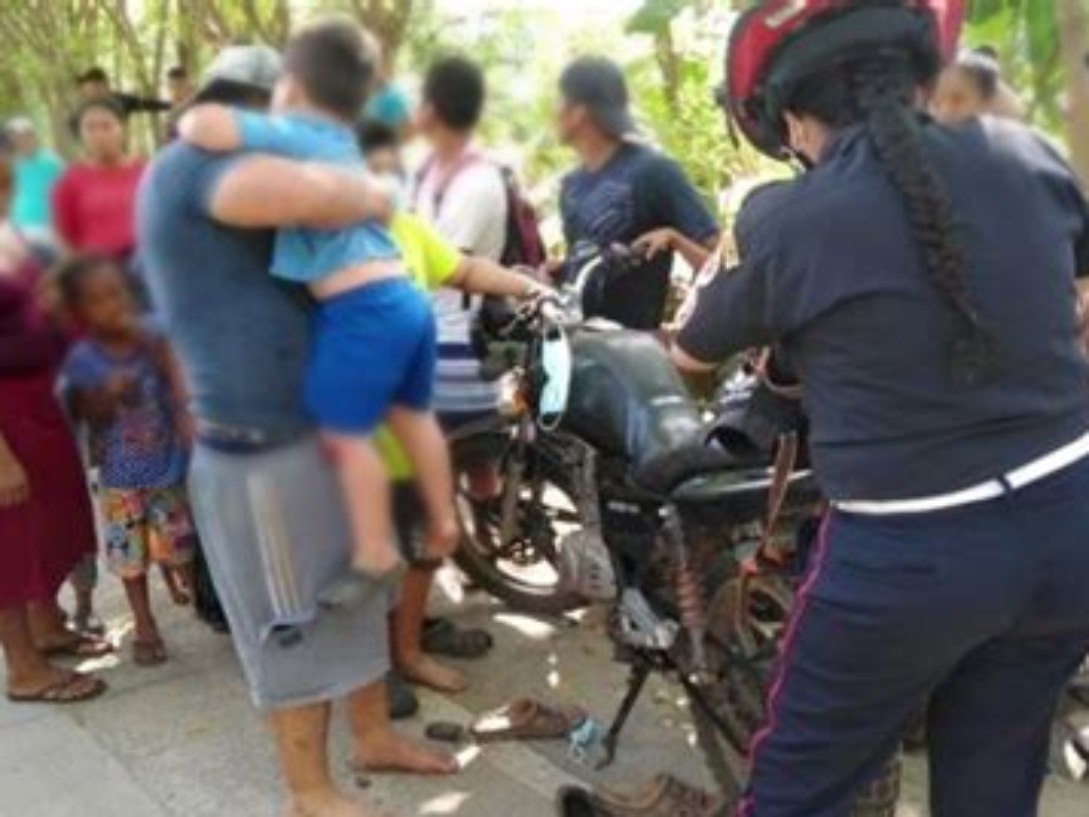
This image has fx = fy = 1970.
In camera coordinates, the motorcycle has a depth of 4.0 metres.
